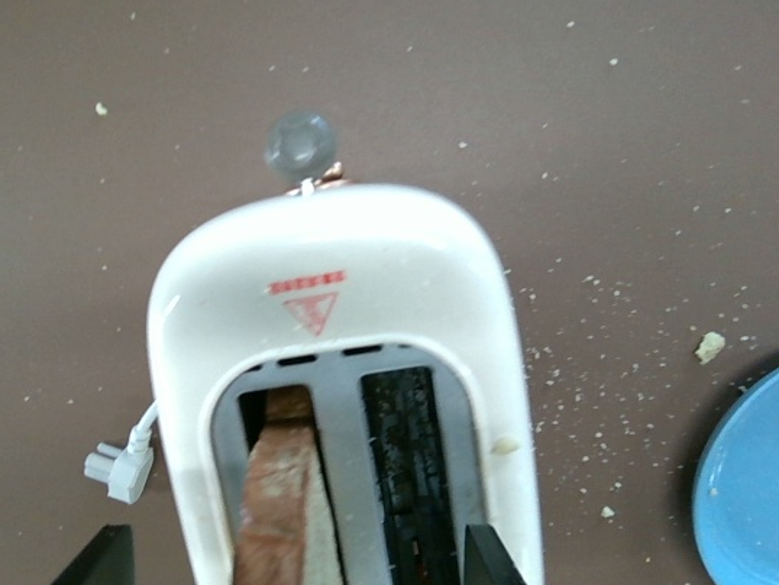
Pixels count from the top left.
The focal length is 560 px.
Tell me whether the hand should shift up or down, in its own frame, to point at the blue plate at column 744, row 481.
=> Down.
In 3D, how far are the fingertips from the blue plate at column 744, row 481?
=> Approximately 0.327 m.
